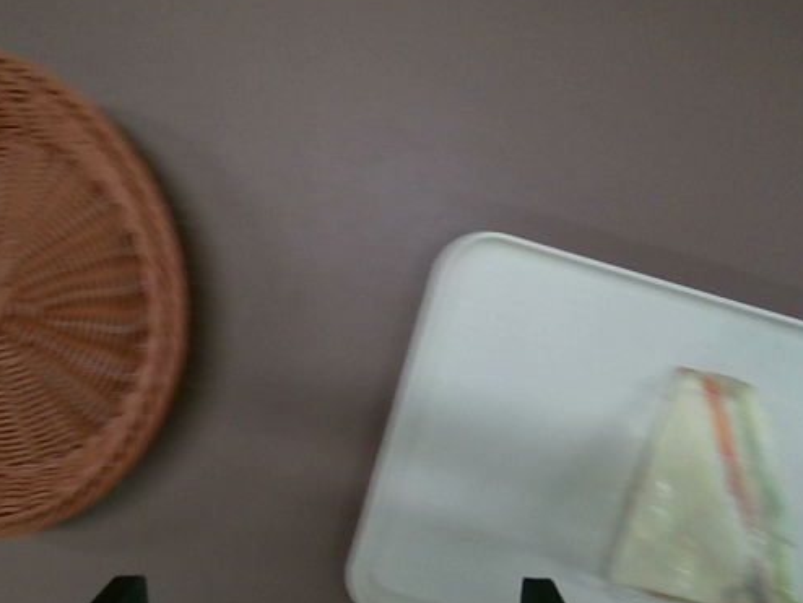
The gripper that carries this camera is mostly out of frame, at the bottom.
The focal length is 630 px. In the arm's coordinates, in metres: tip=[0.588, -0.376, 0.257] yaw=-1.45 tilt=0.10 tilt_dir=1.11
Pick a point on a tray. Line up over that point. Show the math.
Tray: at (546, 350)
Going straight down, the gripper lands at: (397, 421)
Gap right in the picture ≈ 0.095 m
Gap up in the picture ≈ 0.045 m
Picture right, in the arm's axes = (cos(yaw), sin(yaw)) = (cos(-1.45), sin(-1.45)) = (0.121, -0.993)
Picture up, in the arm's axes = (-sin(yaw), cos(yaw)) = (0.993, 0.121)
Move = gap right × picture right + gap up × picture up = 0.095 × (0.121, -0.993) + 0.045 × (0.993, 0.121) = (0.056, -0.089) m
Goal = tip + move = (0.588, -0.376) + (0.056, -0.089) = (0.644, -0.465) m
Distance to move = √(0.056² + (-0.089)²) = 0.105 m
Lined up to begin with (within 0.02 m)? 0.105 ≥ 0.02, so no
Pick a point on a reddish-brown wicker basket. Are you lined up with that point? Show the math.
Reddish-brown wicker basket: at (26, 290)
Going straight down, the gripper lands at: (397, 421)
Gap right in the picture ≈ -0.240 m
Gap up in the picture ≈ 0.088 m
Picture right, in the arm's axes = (cos(yaw), sin(yaw)) = (cos(-1.45), sin(-1.45)) = (0.121, -0.993)
Picture up, in the arm's axes = (-sin(yaw), cos(yaw)) = (0.993, 0.121)
Move = gap right × picture right + gap up × picture up = -0.240 × (0.121, -0.993) + 0.088 × (0.993, 0.121) = (0.058, 0.249) m
Goal = tip + move = (0.588, -0.376) + (0.058, 0.249) = (0.646, -0.127) m
Distance to move = √(0.058² + 0.249²) = 0.256 m
Lined up (within 0.02 m)? 0.256 ≥ 0.02, so no
